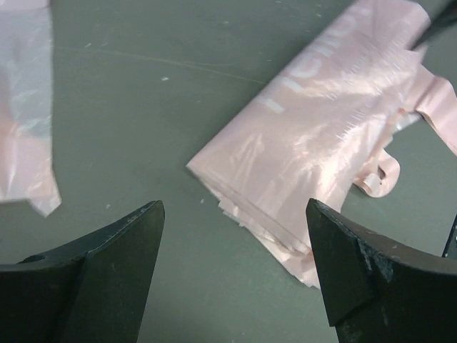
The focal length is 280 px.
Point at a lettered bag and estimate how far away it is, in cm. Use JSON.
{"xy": [311, 136], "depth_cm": 30.3}
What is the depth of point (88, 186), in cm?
31.6
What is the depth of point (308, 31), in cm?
37.5
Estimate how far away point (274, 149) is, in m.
0.308
